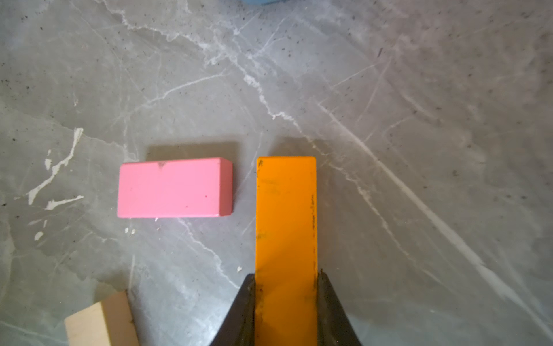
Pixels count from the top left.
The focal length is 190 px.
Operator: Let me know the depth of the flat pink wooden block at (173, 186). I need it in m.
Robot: It's about 0.104 meters away.
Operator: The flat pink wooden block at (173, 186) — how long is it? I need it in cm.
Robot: Around 6.4 centimeters, longest side.
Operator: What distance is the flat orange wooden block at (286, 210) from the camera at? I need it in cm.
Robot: I'd say 8.4 centimeters.
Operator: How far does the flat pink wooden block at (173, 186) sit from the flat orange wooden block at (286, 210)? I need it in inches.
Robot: They're about 2.5 inches apart.
